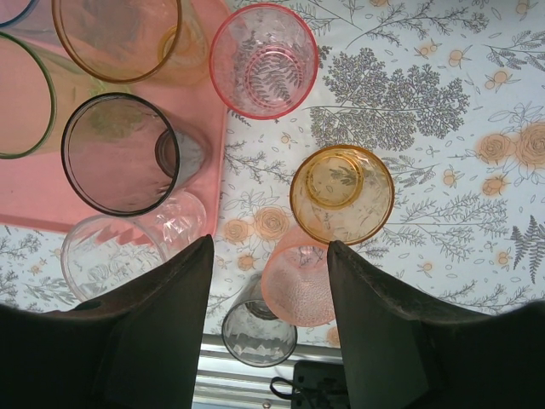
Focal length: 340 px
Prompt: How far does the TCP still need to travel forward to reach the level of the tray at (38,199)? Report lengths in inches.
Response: 6.8 inches

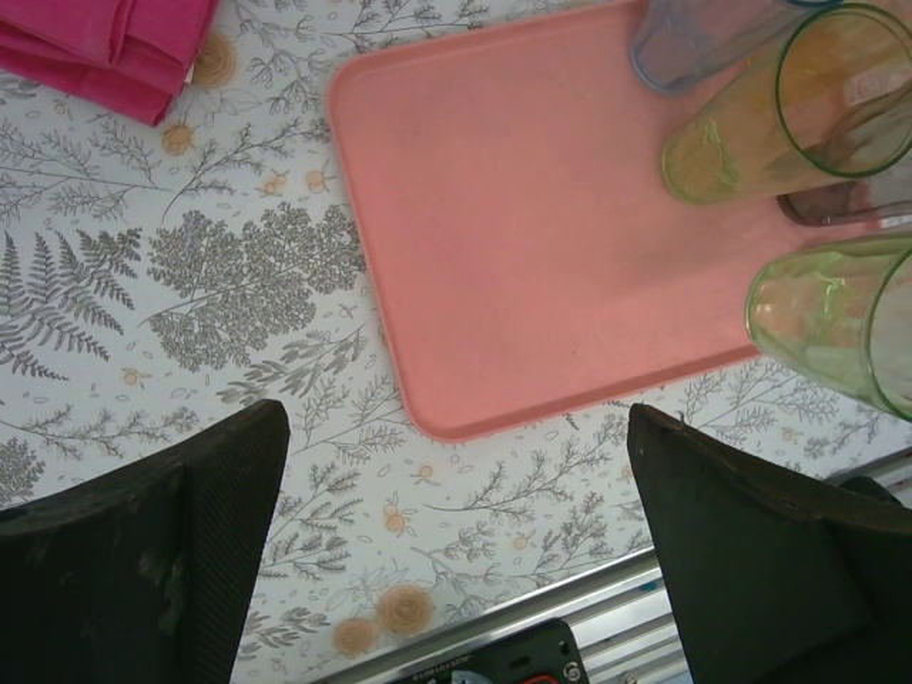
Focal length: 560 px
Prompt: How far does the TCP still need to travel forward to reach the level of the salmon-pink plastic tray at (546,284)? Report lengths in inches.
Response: 8.2 inches

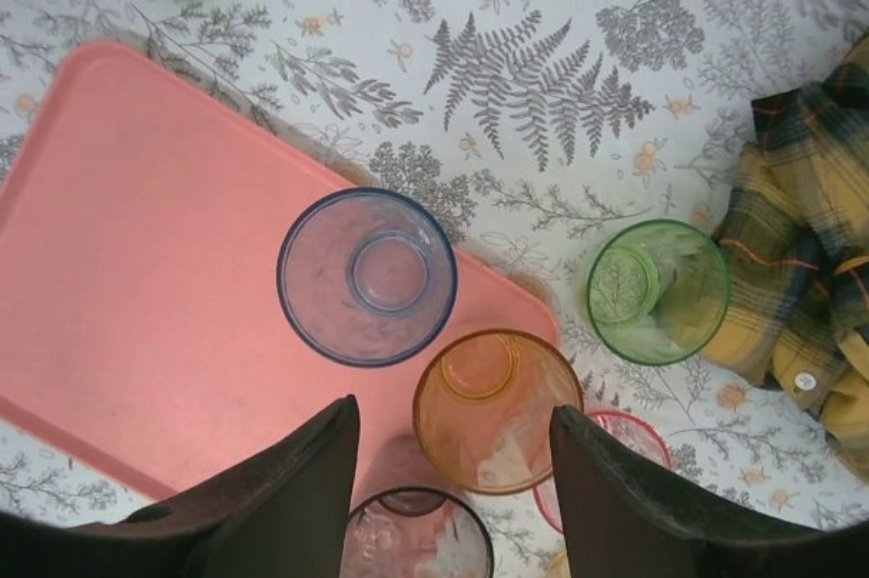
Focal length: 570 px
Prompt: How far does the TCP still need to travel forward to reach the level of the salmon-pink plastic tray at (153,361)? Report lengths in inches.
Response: 6.5 inches

